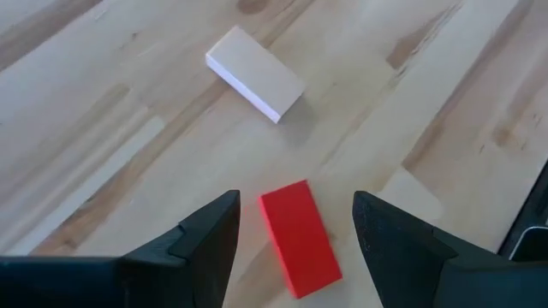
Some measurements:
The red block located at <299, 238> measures 31 mm across.
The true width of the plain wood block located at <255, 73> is 32 mm.
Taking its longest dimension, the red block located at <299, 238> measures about 61 mm.
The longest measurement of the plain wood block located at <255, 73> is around 61 mm.
